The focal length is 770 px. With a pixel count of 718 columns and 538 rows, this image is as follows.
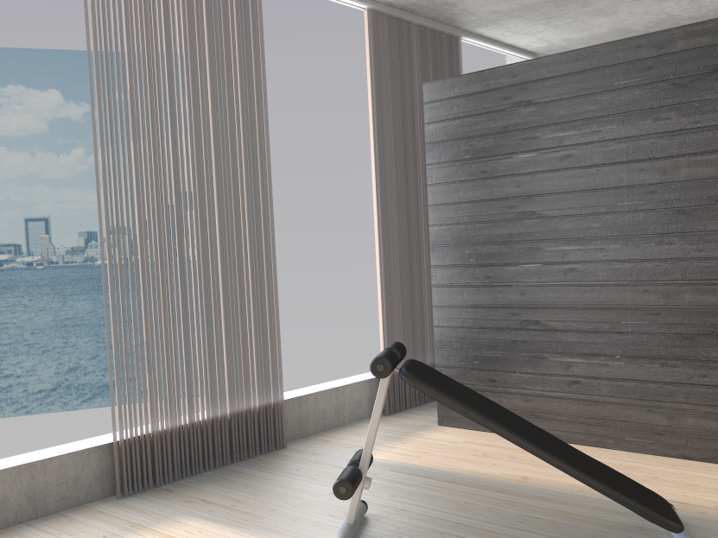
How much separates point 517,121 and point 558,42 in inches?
94.7

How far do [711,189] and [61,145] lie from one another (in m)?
31.3

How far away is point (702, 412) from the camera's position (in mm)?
3753

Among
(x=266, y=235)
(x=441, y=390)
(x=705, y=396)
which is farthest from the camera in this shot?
(x=266, y=235)

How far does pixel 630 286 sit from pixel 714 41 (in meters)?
1.24

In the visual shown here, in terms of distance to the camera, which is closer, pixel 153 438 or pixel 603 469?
pixel 603 469

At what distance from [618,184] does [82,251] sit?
1198 inches

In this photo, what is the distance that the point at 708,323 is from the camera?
12.2ft

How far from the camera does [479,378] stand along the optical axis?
4.60 metres

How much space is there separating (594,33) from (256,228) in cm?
346

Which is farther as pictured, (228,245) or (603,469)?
(228,245)

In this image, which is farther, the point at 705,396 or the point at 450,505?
the point at 705,396

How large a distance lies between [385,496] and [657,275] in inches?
69.2

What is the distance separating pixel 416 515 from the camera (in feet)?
10.5

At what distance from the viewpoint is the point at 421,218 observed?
5.50 metres

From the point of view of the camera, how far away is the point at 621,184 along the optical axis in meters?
3.97

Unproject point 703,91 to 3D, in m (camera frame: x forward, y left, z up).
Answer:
(3.68, -1.65, 0.85)

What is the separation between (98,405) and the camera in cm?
3186

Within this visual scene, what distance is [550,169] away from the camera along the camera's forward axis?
4227 mm

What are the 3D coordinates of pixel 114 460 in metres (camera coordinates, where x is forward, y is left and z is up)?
(3.72, 1.19, -0.94)

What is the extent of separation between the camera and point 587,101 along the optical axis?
4064 mm

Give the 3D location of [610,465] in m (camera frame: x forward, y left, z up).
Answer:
(3.79, -1.26, -0.98)

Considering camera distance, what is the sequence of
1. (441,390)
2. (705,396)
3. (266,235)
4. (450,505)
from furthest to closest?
(266,235) → (705,396) → (450,505) → (441,390)
